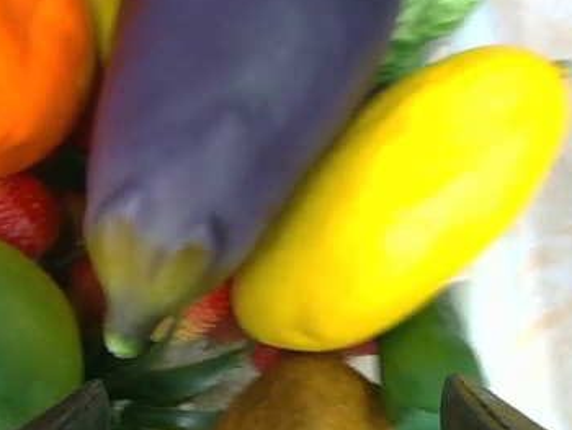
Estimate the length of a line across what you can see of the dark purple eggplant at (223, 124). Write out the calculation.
True span ≈ 6.0 cm
Opposite edges: (101, 95), (323, 149)
Span in pixels = √((323 − 101)² + (149 − 95)²) = 228 px
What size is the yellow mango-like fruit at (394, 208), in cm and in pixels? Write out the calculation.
True span ≈ 11.7 cm
Opposite edges: (261, 342), (544, 59)
Span in pixels = √((544 − 261)² + (342 − 59)²) = 400 px
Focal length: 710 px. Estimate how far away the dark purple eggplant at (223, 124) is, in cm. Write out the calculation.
Depth = focal length × true span ÷ span in pixels = 710 × 6.0 ÷ 228 = 18.7 cm
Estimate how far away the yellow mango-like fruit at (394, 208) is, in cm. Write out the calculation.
Depth = focal length × true span ÷ span in pixels = 710 × 11.7 ÷ 400 = 20.8 cm
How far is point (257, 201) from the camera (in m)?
0.183
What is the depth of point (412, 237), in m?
0.194
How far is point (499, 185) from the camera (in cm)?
19.7
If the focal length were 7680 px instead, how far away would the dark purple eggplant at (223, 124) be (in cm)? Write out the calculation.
Depth = focal length × true span ÷ span in pixels = 7680 × 6.0 ÷ 228 = 202.1 cm
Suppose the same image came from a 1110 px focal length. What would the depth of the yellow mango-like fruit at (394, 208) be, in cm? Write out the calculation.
Depth = focal length × true span ÷ span in pixels = 1110 × 11.7 ÷ 400 = 32.5 cm
